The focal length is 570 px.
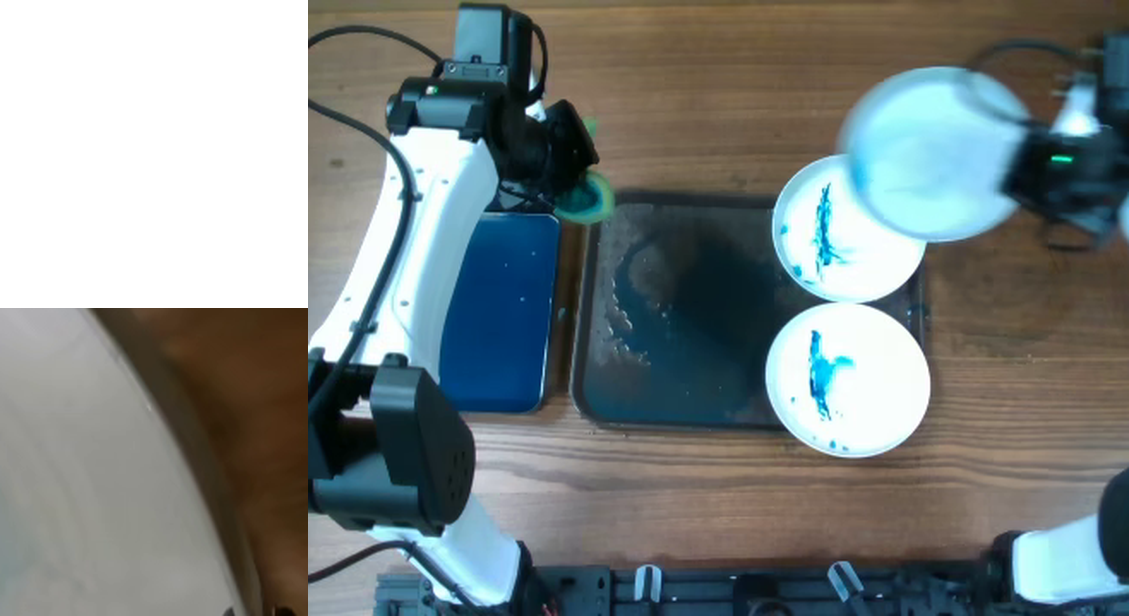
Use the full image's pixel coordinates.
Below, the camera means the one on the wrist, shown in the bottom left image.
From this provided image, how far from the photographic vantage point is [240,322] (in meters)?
0.265

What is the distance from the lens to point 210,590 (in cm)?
8.8

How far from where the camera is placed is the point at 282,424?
0.264 metres

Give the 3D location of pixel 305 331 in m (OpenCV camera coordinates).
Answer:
(0.070, -0.060, 0.252)

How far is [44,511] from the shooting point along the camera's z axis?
101mm

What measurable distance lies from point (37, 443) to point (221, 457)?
0.189 metres

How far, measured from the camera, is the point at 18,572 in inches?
4.30

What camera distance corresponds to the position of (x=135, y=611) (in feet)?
0.319

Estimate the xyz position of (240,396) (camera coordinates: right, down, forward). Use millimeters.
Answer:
(42, -32, 270)

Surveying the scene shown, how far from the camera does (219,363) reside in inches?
10.72

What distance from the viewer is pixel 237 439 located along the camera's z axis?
27.4cm

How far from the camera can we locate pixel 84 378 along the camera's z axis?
0.287ft

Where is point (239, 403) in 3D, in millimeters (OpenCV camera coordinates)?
(42, -28, 271)
